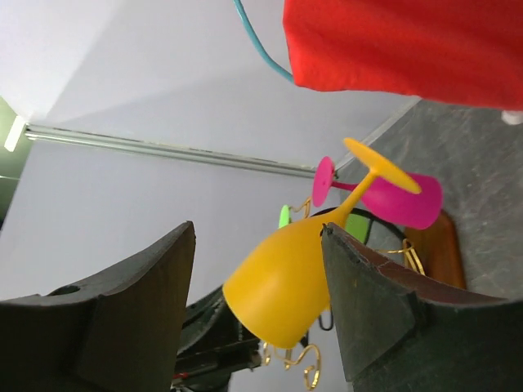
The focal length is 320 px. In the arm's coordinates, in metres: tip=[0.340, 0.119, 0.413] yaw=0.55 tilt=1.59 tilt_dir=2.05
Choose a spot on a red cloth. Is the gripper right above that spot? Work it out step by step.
Red cloth: pixel (445, 51)
Going straight down, the gripper lands: right of the image
Gap right in the image ≈ 0.045 m, after correcting for the viewing angle (in raw pixels, the point is left of the landing spot)
Gap up in the image ≈ 0.198 m
Image right, in the arm's axes = (cos(yaw), sin(yaw)) = (cos(0.55), sin(0.55)) = (0.853, 0.523)
Image up, in the arm's axes = (-sin(yaw), cos(yaw)) = (-0.523, 0.853)
Move = gap right · image right + gap up · image up = 0.045 · (0.853, 0.523) + 0.198 · (-0.523, 0.853) = (-0.065, 0.192) m
Goal = tip + move = (0.340, 0.119) + (-0.065, 0.192) = (0.275, 0.311) m
Length of the move = √((-0.065)² + 0.192²) = 0.203 m
Lined up (within 0.02 m)? 0.203 ≥ 0.02, so no
